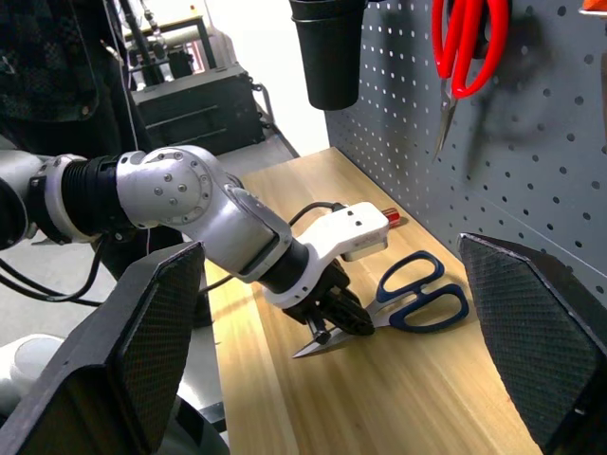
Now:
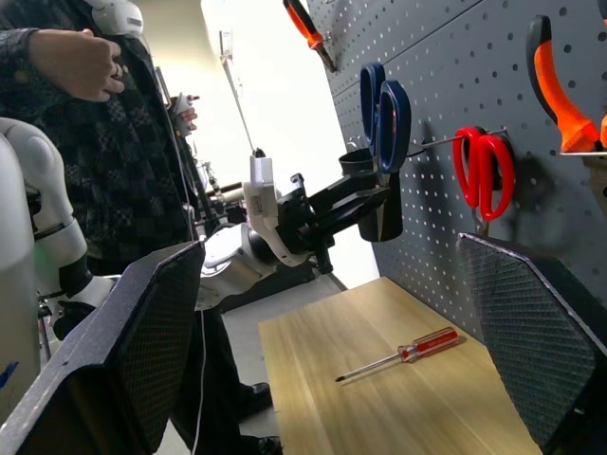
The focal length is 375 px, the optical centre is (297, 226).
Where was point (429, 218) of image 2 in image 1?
[389, 86]
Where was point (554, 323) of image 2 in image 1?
on the gripper
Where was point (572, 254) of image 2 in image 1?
[543, 148]
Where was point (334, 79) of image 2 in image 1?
out of view
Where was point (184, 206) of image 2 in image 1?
[102, 46]
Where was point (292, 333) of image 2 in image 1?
hidden
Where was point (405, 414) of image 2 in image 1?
hidden
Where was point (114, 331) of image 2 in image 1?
on the gripper
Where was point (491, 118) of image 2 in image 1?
out of view
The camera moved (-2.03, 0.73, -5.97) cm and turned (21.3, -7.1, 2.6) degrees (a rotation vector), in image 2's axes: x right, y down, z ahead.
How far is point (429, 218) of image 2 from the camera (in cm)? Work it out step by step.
Same point in image 1: (389, 86)
Lens distortion: small
Corrected for the turn = (389, 86) rotated by (-21.3, 7.1, -2.6) degrees = (429, 224)
Shift in y = 224 - 218 = 6 px, too small to triangulate
Depth ≈ 51.9 cm
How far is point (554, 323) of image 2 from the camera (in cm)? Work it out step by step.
Same point in image 1: it moves with the camera, so can't triangulate
Depth ≈ 6.6 cm
